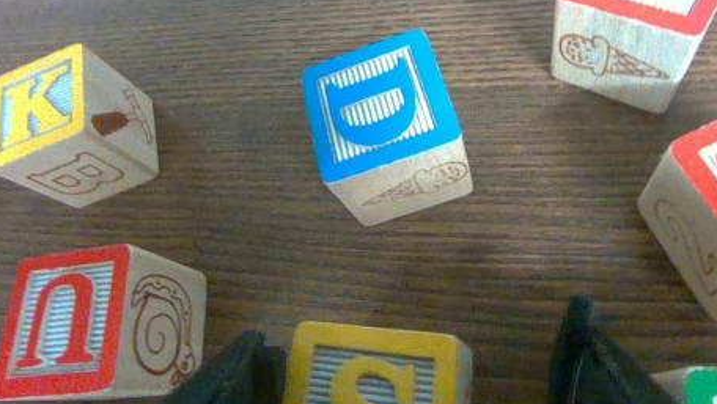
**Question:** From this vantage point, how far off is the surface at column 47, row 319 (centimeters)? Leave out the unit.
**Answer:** 11.4

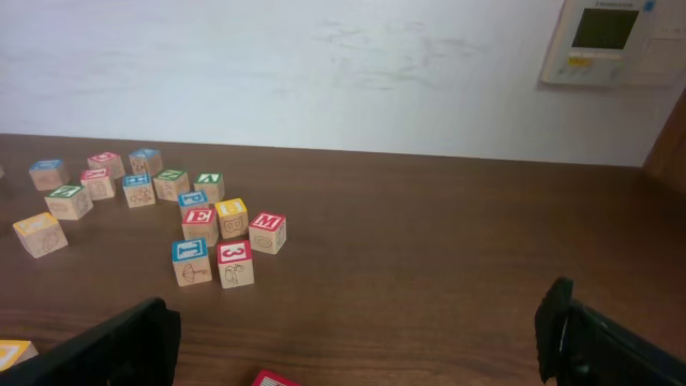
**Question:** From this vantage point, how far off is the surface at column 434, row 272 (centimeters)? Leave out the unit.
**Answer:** 36.0

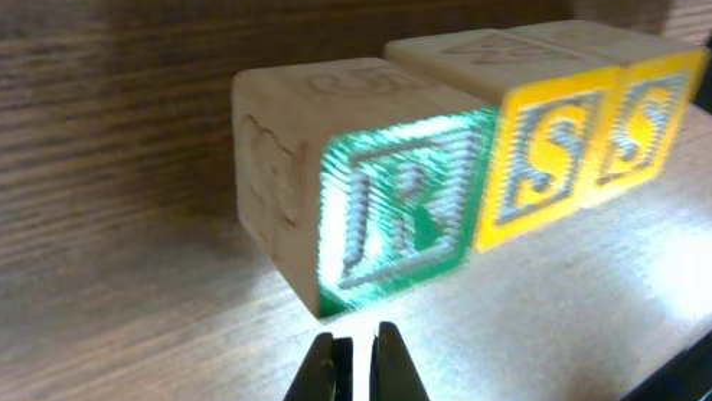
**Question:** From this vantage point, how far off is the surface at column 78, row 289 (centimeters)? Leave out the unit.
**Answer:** 7.8

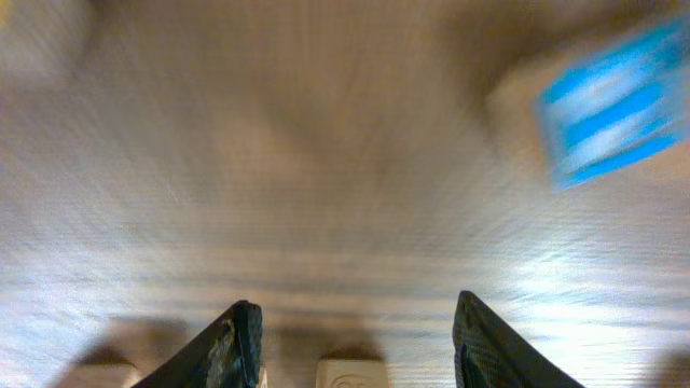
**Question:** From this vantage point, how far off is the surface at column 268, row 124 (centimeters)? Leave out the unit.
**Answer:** 11.1

